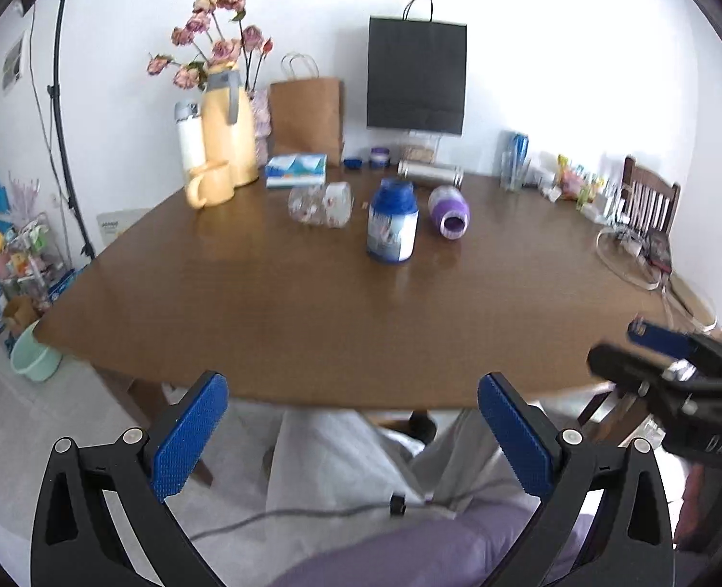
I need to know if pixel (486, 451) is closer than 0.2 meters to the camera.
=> no
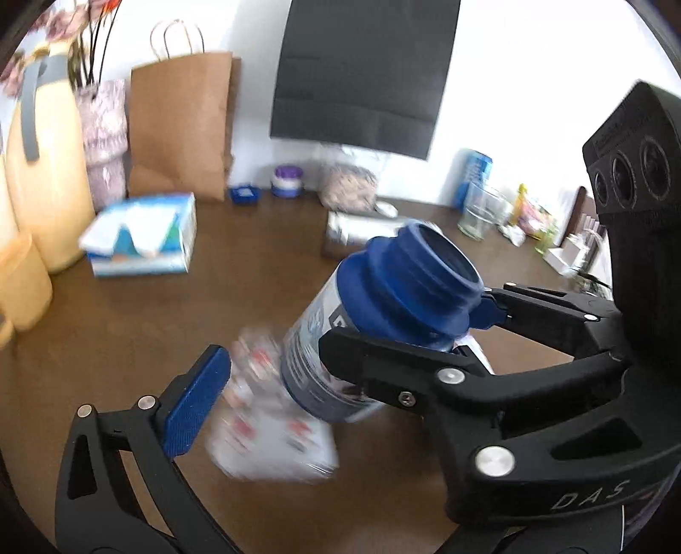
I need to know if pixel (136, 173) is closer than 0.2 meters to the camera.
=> no
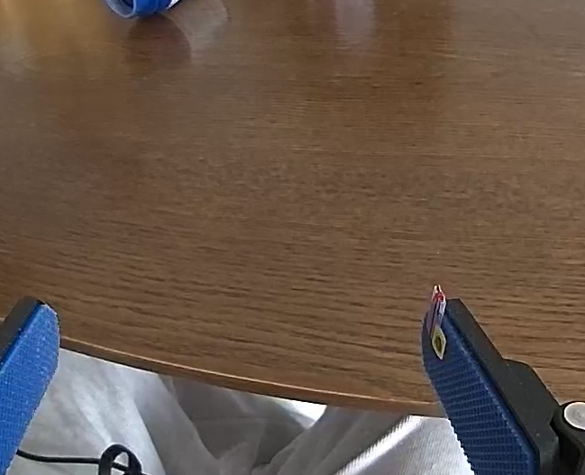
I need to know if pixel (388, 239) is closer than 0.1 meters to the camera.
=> no
